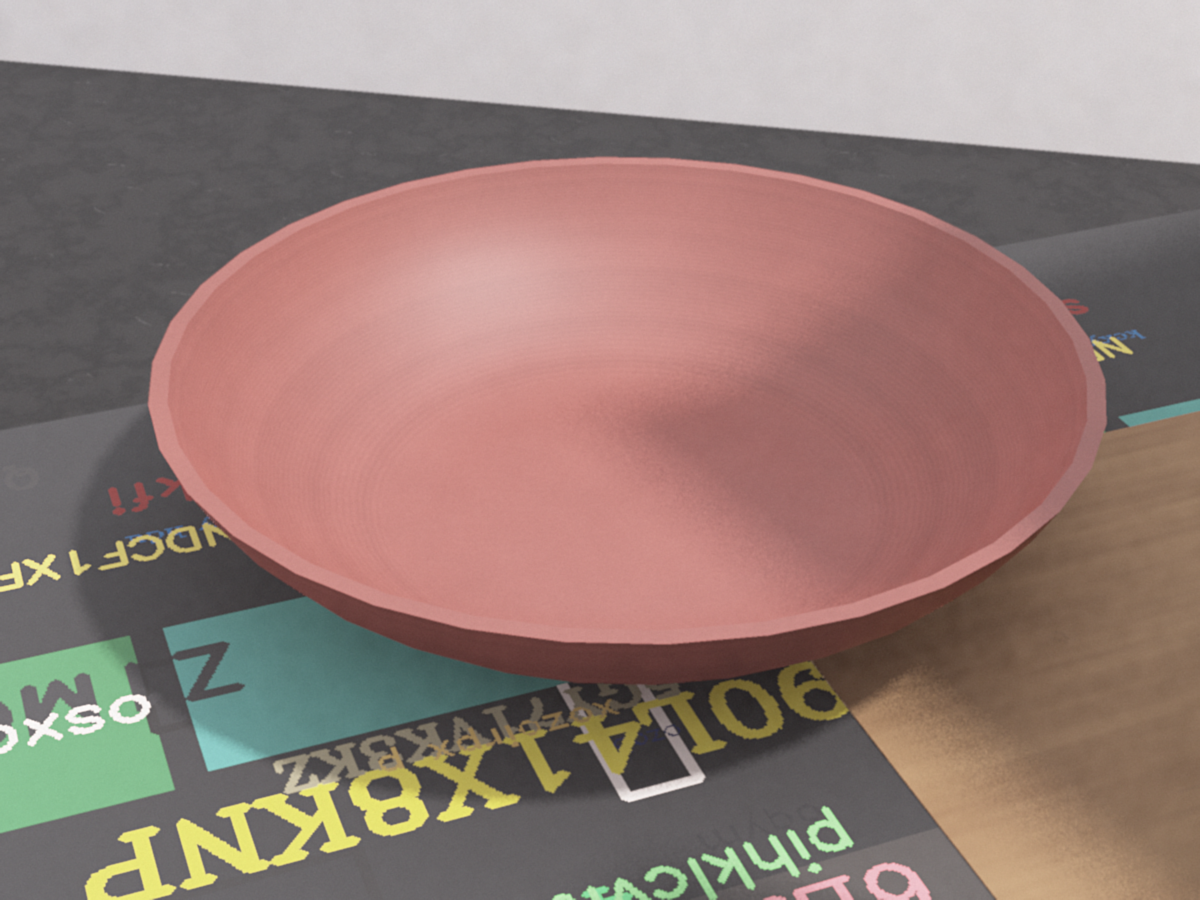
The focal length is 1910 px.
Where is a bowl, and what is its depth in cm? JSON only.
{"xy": [627, 415], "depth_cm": 36.2}
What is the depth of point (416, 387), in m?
0.363
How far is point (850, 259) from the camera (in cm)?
37.4
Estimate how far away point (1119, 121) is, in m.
2.544
